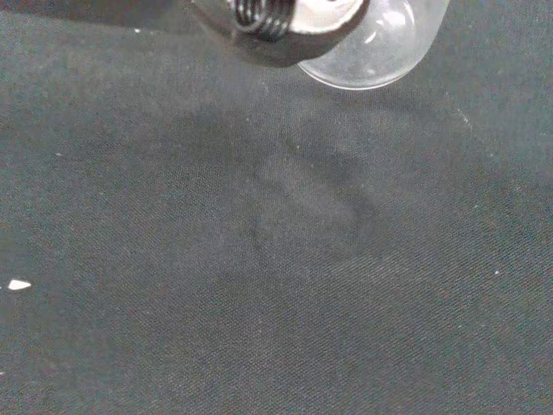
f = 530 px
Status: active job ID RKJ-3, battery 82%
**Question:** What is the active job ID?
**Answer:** RKJ-3

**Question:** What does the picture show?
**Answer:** A mostly bare dark cloth surface with pale specks, and a black coiled part and a clear rounded piece at the top edge.

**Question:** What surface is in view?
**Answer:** Dark woven fabric

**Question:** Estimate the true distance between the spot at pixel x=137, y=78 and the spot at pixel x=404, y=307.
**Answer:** 12.4 centimeters

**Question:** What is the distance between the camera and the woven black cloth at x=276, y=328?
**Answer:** 16.2 centimeters

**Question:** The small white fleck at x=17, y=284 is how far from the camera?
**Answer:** 16.3 centimeters

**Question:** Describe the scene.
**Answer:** A dark, woven fabric surface fills most of the view, with a few pale specks scattered on it. At the top edge are a dark part with a black coil, something pale beside it, and a clear, rounded piece. The rest of the surface is mostly bare.

